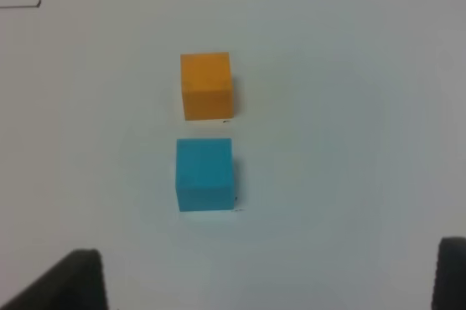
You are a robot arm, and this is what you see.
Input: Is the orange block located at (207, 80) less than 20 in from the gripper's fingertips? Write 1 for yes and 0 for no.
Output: 1
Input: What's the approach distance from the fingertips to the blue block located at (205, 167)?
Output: 22.8 cm
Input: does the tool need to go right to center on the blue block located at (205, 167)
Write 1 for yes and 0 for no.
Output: 0
